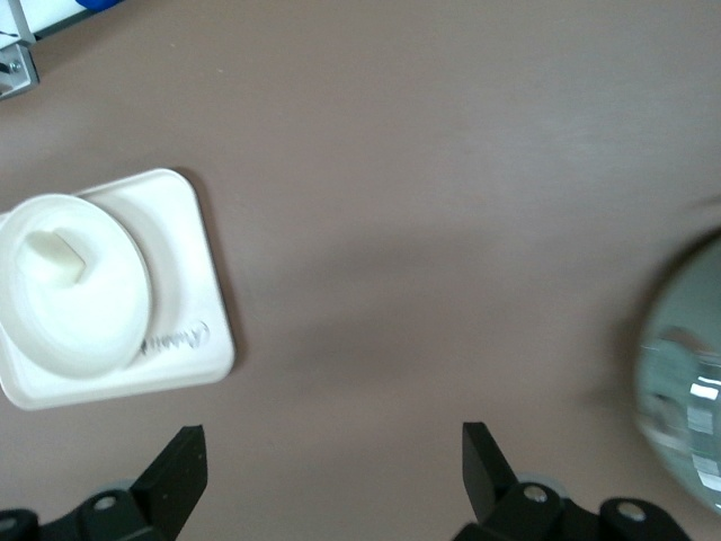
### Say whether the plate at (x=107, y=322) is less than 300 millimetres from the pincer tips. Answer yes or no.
no

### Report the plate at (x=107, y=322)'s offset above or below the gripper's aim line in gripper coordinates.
down: 31 millimetres

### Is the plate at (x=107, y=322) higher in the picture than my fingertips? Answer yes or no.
yes

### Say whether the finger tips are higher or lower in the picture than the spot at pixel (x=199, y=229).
lower

